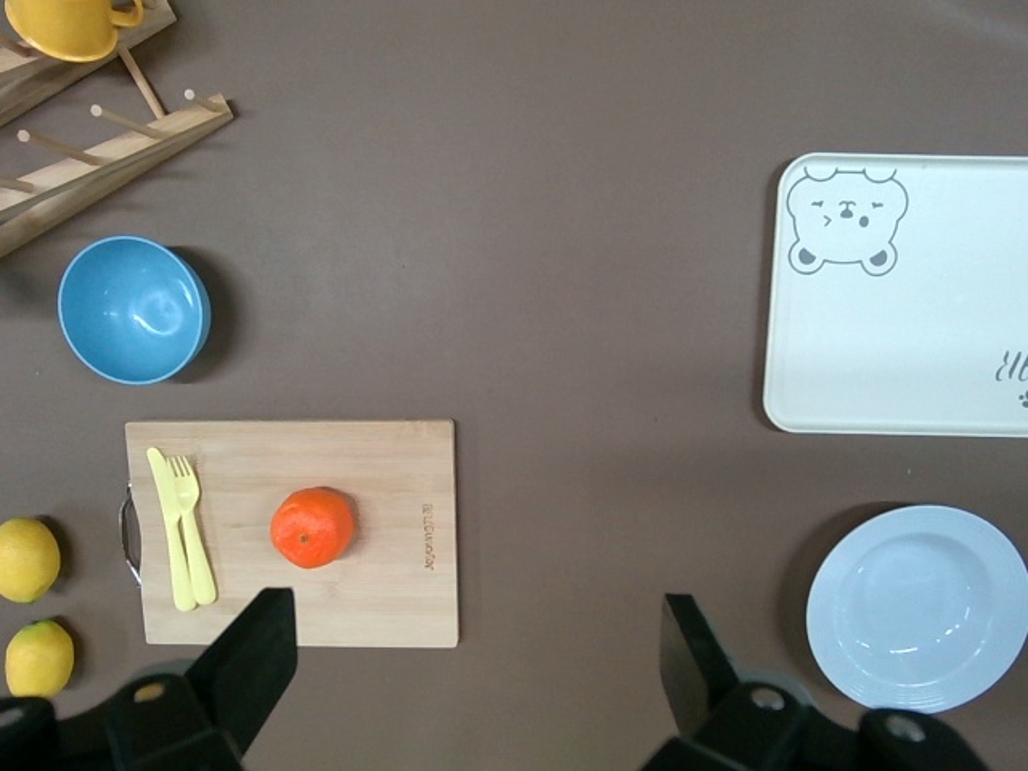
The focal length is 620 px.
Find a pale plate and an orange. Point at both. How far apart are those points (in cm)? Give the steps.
Pale plate: pixel (917, 607), depth ≈ 63.8 cm
Orange: pixel (314, 529), depth ≈ 57.6 cm
Gap in the image plane ≈ 61.0 cm
Depth gap = 63.8 - 57.6 = 6.2 cm
Distance = √(gap in the image plane² + depth gap²) = √(61.0² + 6.2²) = 61.3 cm
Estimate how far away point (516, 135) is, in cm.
58.9
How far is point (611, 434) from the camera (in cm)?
62.4
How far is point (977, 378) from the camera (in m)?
0.61
